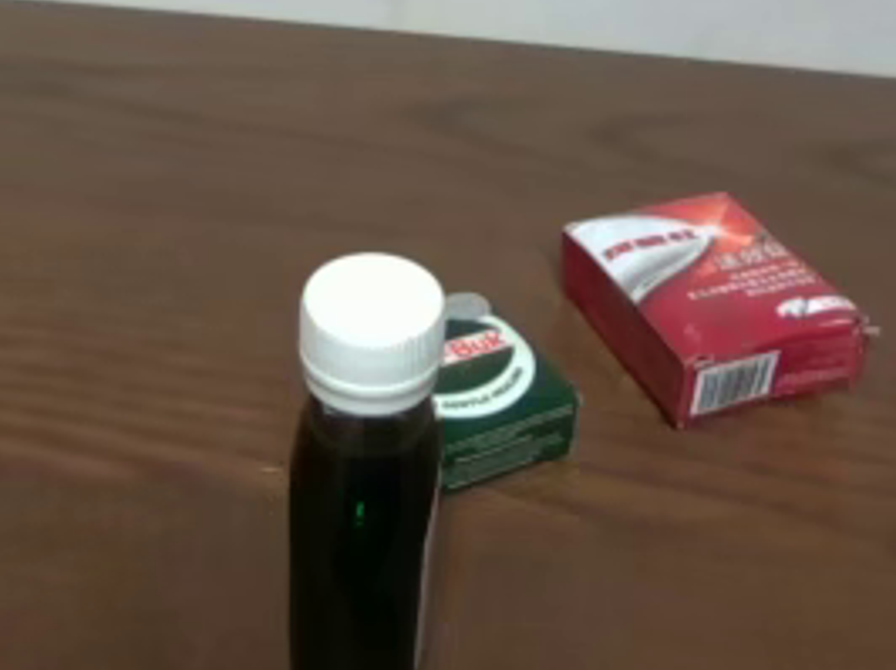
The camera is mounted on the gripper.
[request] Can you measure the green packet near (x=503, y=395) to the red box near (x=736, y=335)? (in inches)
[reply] 3.2 in.
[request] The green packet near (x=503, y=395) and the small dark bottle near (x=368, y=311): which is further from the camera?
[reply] The green packet.
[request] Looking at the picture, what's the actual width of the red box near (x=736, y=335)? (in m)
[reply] 0.076 m.
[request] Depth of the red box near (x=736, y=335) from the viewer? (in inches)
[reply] 13.7 in.
